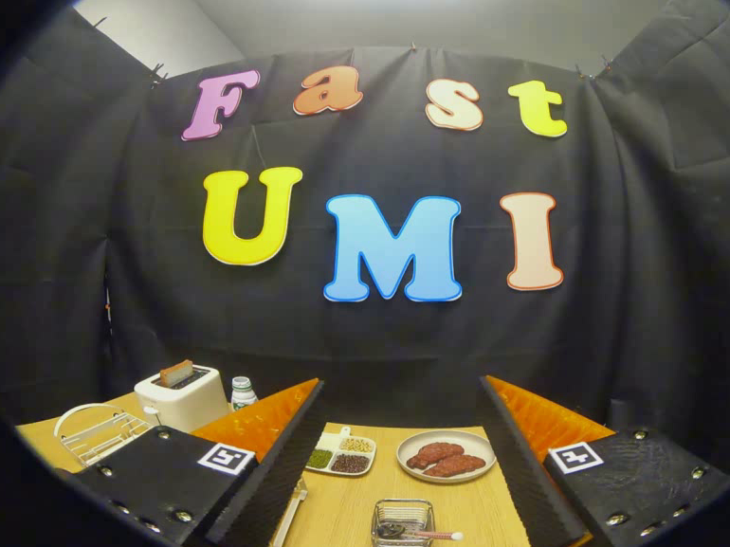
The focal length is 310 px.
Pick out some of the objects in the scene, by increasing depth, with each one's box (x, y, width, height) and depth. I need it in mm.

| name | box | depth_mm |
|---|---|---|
| white toaster | [134, 364, 95, 68] | 461 |
| white bottle | [231, 376, 27, 34] | 480 |
| raw meat piece | [424, 454, 61, 23] | 485 |
| raw meat piece | [406, 442, 59, 27] | 522 |
| white round plate | [396, 429, 100, 54] | 568 |
| yellow letter sign | [203, 167, 99, 98] | 763 |
| blue letter sign | [324, 194, 138, 107] | 798 |
| yellow letter sign | [508, 81, 59, 56] | 879 |

